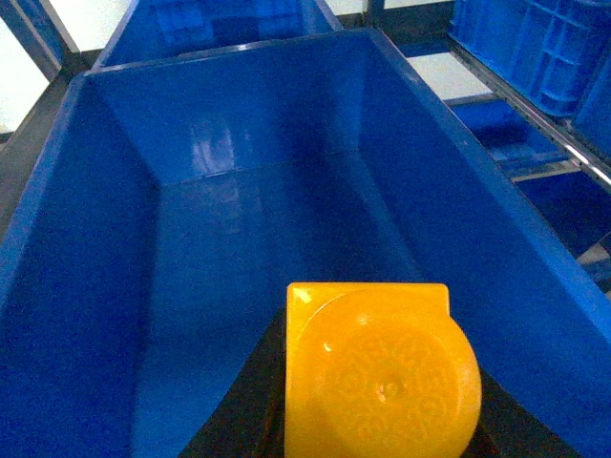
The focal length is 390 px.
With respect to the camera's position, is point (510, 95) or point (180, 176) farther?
point (510, 95)

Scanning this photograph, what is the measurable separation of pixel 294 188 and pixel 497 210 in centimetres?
31.3

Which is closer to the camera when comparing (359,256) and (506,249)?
(506,249)

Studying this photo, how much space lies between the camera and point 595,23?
509mm

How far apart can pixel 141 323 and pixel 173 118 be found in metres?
0.256

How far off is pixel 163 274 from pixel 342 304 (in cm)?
42.5

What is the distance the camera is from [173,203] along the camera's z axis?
1.736 feet

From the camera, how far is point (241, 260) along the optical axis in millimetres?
457

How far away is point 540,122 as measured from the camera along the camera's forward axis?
65.9 cm

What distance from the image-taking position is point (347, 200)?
1.668 ft

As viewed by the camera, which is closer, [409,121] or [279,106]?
[409,121]

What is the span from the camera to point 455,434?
6.0cm

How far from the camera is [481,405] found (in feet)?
0.211

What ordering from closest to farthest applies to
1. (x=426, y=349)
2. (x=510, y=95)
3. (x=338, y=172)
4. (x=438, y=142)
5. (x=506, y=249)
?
1. (x=426, y=349)
2. (x=506, y=249)
3. (x=438, y=142)
4. (x=338, y=172)
5. (x=510, y=95)

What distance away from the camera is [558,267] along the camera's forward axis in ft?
0.726

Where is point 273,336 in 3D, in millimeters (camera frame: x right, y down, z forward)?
(-8, 19, 75)

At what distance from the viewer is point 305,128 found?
53.5cm

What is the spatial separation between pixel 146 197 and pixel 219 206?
0.310 feet

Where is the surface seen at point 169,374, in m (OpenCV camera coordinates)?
(-0.139, 0.133, 0.373)

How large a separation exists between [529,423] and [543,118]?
0.729 m

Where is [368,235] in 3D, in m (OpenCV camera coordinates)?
(0.066, -0.004, 0.468)

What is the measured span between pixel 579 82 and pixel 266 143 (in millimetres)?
472

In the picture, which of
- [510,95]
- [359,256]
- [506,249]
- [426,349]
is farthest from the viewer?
[510,95]
